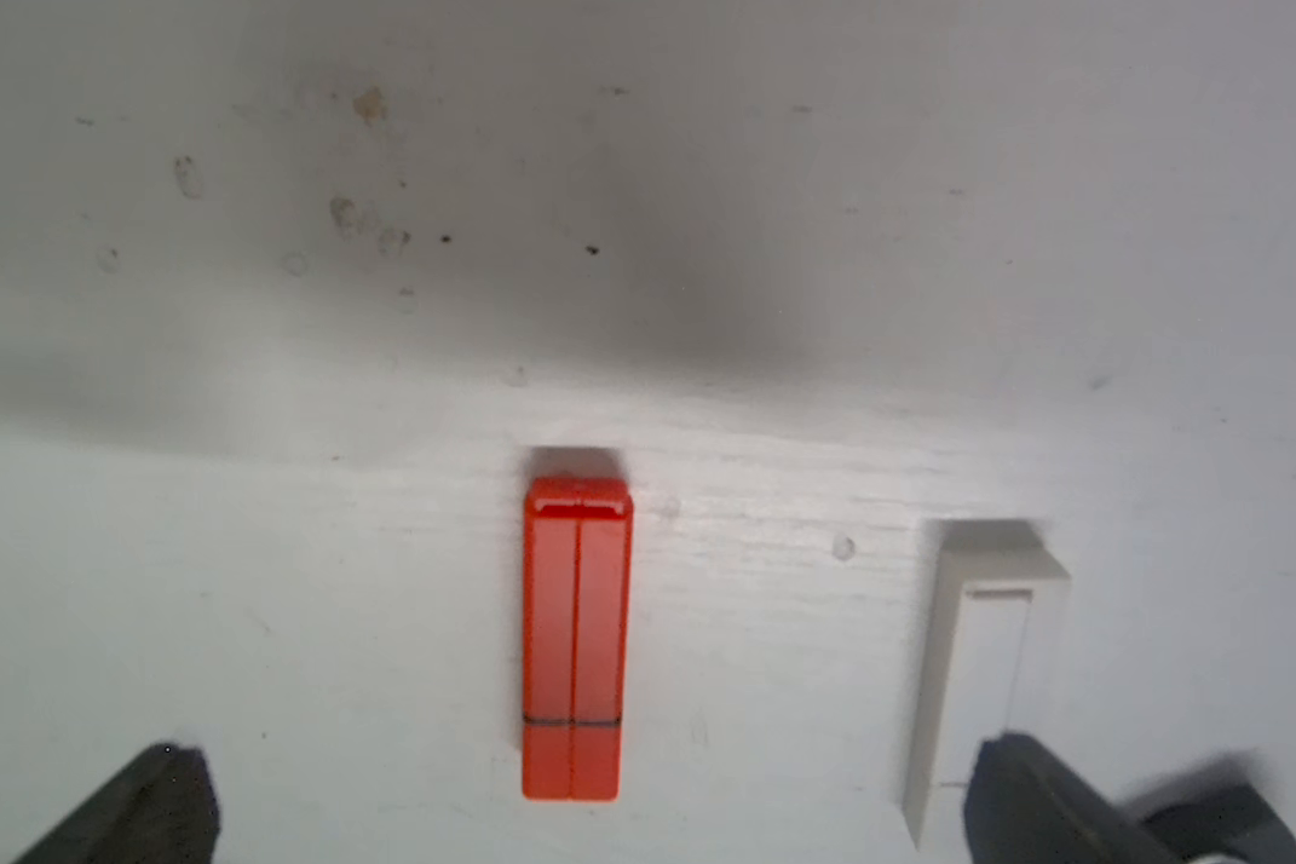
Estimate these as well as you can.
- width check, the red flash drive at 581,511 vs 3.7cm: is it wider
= no
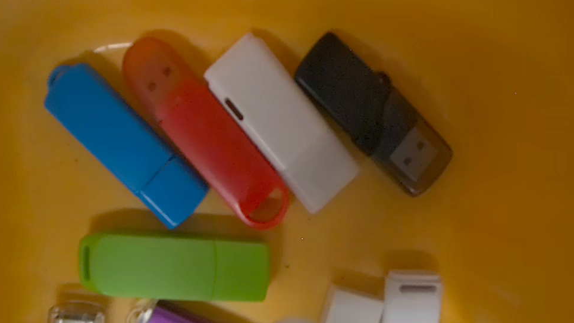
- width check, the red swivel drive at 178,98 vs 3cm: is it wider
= no
